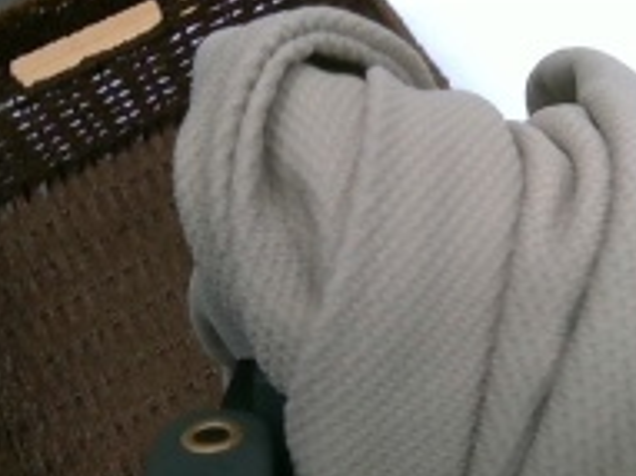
Operator: What is the distance between the camera and point (8, 121) (centimeters)? Leave out the unit.
Robot: 39.8
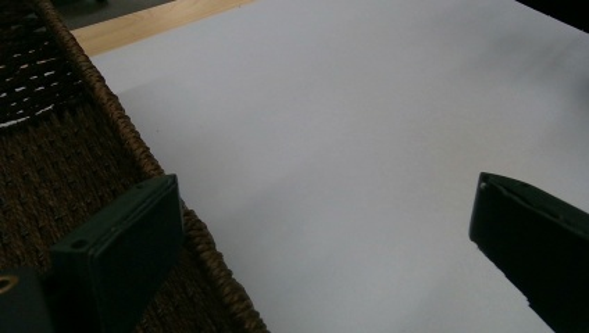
Operator: What is the distance between the camera and point (96, 176) (centimeters)? Leave out the unit.
Robot: 23.7
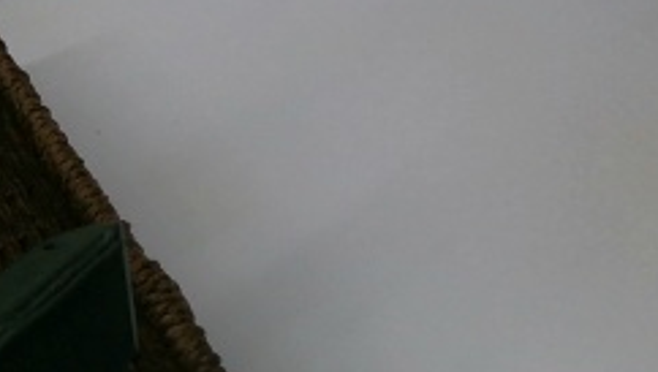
Operator: What is the distance between the camera and point (479, 251) (centimeters)? Leave out the unit.
Robot: 26.9
